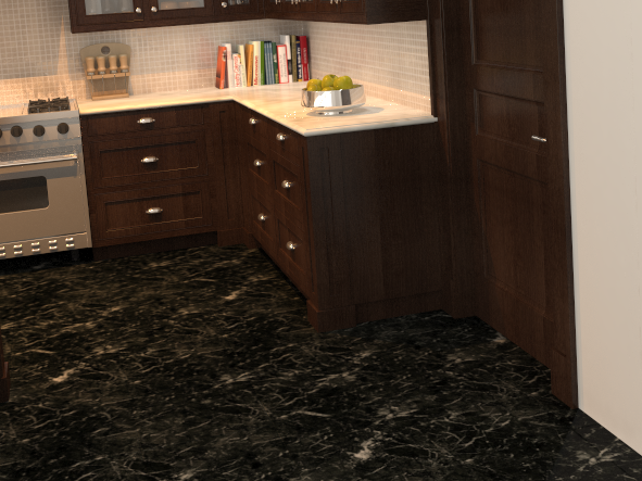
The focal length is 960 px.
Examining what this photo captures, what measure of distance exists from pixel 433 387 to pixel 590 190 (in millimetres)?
1022

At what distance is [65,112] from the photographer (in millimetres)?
5393

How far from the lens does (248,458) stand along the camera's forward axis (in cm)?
328

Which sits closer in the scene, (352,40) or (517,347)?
(517,347)

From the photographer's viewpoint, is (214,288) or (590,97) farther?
(214,288)

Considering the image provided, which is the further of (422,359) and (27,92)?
(27,92)

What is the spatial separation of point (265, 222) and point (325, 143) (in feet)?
4.13

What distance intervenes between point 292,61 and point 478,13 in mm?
2428

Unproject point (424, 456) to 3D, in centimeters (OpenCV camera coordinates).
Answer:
(33, 68, 320)

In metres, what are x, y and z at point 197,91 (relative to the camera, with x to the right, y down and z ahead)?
(-0.79, -0.94, 6.04)

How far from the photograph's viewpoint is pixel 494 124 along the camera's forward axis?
12.9 feet

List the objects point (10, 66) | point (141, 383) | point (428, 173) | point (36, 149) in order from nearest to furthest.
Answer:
point (141, 383) → point (428, 173) → point (36, 149) → point (10, 66)

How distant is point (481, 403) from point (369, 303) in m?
0.99

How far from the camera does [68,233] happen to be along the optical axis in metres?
5.65

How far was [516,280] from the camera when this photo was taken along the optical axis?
13.0 ft

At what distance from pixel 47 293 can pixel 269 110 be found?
1.55 m

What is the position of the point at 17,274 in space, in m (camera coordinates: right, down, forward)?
(-1.74, 0.18, 5.61)

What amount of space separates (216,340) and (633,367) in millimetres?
1932

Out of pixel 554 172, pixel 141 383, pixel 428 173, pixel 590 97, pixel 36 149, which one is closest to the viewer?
pixel 590 97

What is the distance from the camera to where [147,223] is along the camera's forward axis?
18.9 ft

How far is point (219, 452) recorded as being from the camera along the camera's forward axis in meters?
3.34

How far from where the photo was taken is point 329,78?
4.51m

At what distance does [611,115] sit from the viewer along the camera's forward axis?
2928mm
